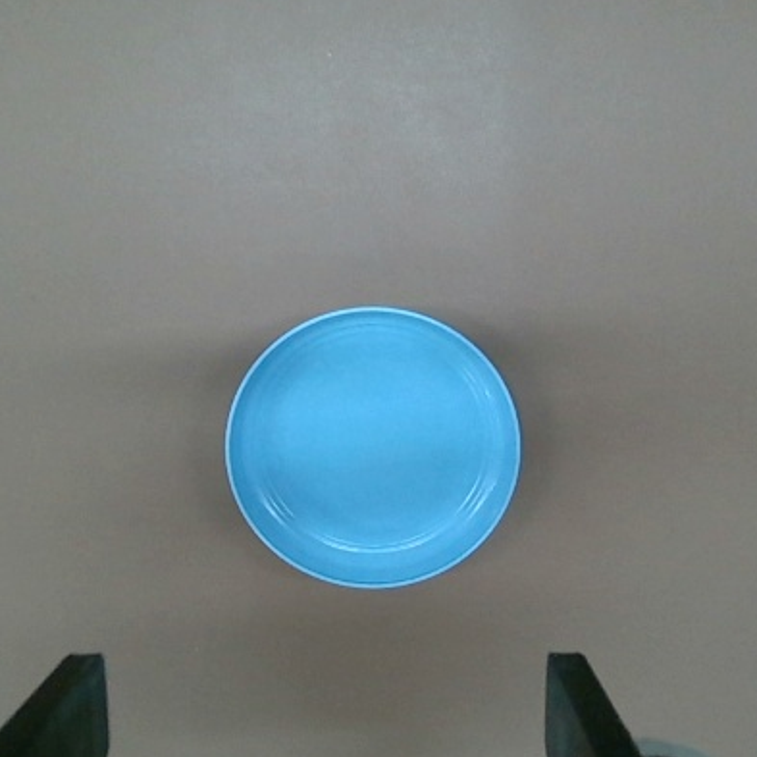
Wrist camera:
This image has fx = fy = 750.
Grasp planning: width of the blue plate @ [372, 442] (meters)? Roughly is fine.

approx. 0.20 m

